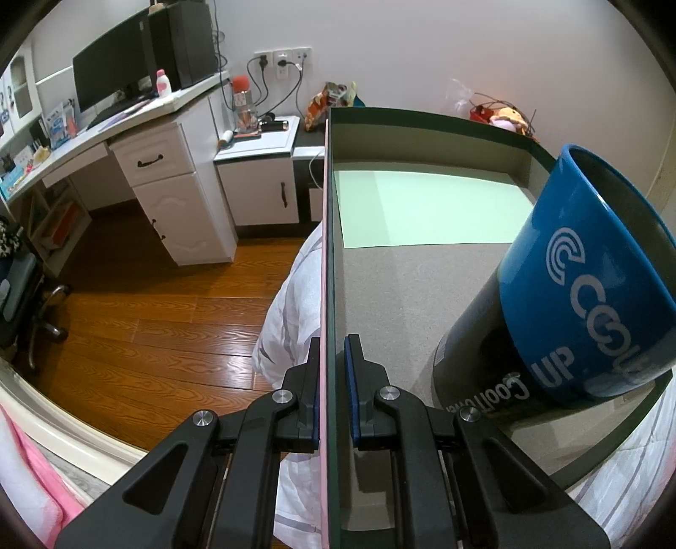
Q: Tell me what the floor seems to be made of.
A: The floor seems to be made of reddish-brown wooden boards.
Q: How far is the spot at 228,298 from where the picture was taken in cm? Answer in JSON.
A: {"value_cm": 99.6}
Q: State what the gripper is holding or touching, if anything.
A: The gripper's fingers are on either side of the box's side wall, seemingly gripping it.
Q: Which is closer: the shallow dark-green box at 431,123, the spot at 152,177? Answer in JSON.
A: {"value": "shallow dark-green box at 431,123"}
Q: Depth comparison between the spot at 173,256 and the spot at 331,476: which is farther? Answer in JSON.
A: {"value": "spot at 173,256"}
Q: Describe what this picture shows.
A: A two-fingered black gripper is at the side wall of an open dark-green box holding a tilted blue and black cup and a pale green sheet, in a room with a white desk, a monitor and cabinets.
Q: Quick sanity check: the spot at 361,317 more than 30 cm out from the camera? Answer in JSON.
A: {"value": false}
